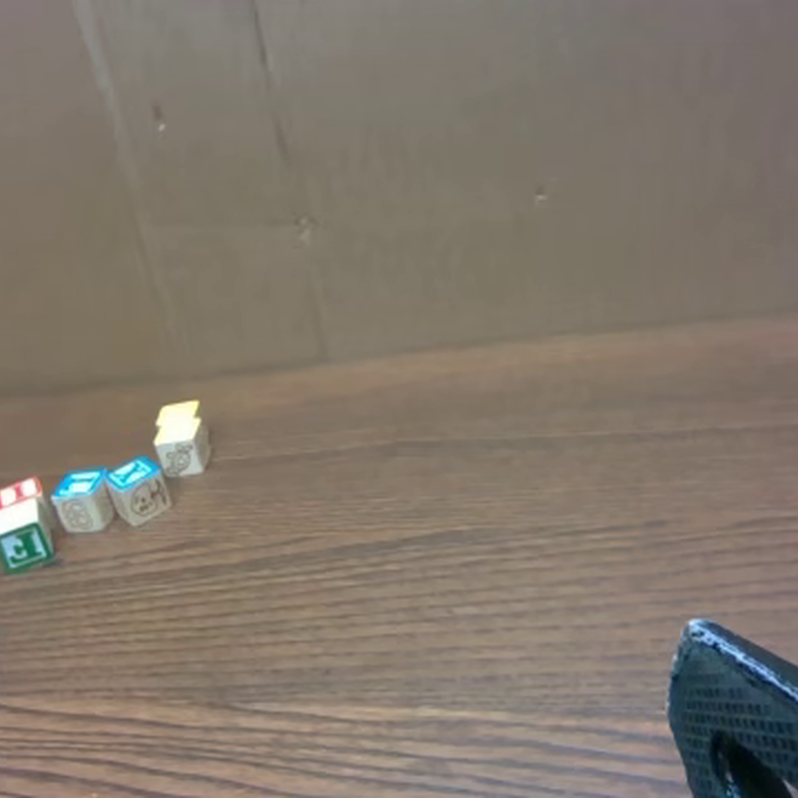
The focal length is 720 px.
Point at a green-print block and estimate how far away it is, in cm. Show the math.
Location: (23, 546)
Opposite edges: (0, 557), (50, 539)
Size in the image = √((50 − 0)² + (557 − 539)²) = 53 px
Actual size ≈ 3.3 cm
Distance = focal length × actual size ÷ size in the image = 720 × 3.3 ÷ 53 = 44.8 cm
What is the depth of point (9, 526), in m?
0.450
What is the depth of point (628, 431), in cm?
45.6
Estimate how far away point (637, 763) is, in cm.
26.2
